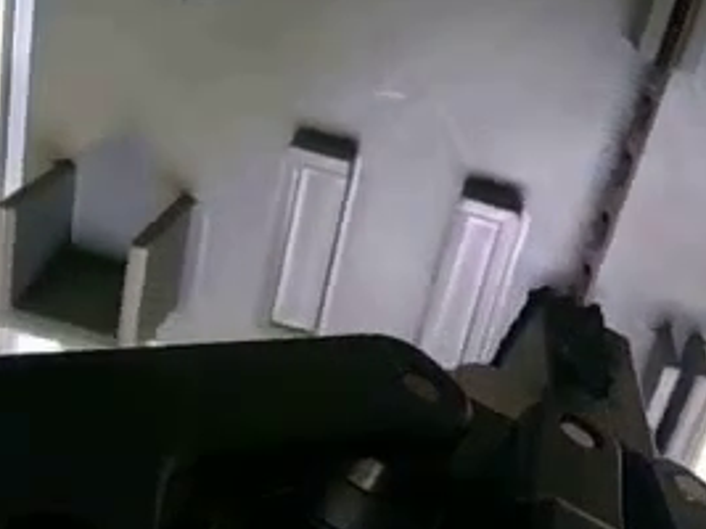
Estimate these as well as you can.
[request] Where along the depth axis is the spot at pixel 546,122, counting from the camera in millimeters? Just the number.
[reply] 282
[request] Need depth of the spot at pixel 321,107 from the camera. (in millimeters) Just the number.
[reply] 290
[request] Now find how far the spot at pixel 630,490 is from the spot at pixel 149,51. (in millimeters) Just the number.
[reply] 210
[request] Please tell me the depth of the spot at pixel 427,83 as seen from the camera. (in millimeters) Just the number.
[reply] 283
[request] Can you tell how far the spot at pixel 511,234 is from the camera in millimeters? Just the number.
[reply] 286
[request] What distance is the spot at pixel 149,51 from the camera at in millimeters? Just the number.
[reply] 294
